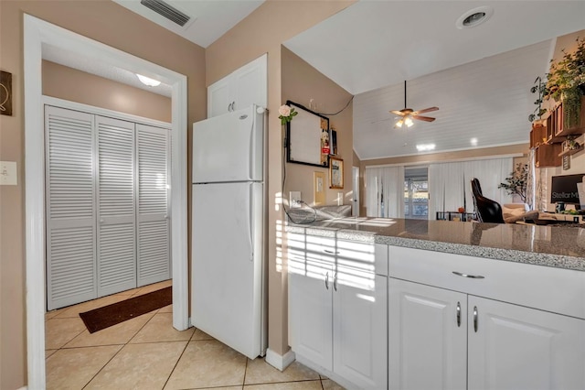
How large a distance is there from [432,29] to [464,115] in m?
5.20

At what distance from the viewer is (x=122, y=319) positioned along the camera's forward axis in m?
2.39

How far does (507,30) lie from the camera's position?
5.43 ft

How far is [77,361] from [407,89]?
20.5ft

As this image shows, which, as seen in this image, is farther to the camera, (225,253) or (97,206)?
(97,206)

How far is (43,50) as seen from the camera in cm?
238

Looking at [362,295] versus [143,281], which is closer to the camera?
[362,295]

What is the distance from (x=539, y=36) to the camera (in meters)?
1.70

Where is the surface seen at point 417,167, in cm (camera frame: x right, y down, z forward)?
(420, -94, 823)

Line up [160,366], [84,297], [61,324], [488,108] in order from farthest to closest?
[488,108], [84,297], [61,324], [160,366]

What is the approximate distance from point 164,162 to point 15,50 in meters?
1.99

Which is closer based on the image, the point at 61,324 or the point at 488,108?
the point at 61,324

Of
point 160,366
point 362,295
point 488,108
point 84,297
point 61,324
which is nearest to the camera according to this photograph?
point 362,295

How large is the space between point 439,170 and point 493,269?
7798mm

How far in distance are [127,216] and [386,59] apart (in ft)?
10.9

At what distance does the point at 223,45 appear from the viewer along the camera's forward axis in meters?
2.21

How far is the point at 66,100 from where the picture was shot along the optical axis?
2621 mm

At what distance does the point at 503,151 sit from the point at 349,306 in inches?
307

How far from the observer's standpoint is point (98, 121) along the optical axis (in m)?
2.81

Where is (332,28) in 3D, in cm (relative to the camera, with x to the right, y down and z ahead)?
(27, -112, 166)

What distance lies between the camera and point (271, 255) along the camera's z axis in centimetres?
181

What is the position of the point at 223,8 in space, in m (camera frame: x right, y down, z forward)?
(-0.53, -1.44, 1.89)

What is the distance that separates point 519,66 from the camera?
411 cm
